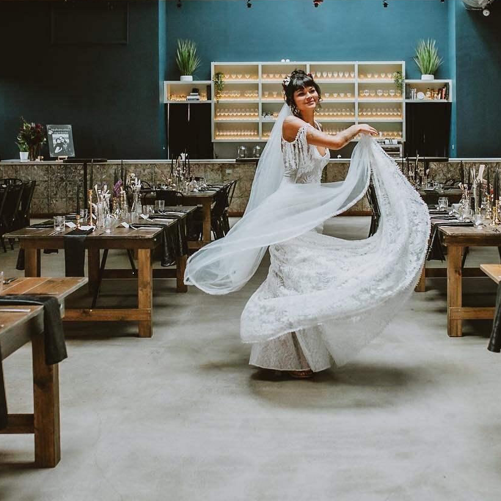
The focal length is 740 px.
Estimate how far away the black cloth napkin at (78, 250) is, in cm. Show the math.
Edge pixels: (78, 229), (70, 277)
True span ≈ 32.8 cm
Span in pixels = √((78 − 70)² + (277 − 229)²) = 49 px
Depth = focal length × true span ÷ span in pixels = 740 × 32.8 ÷ 49 = 495.3 cm
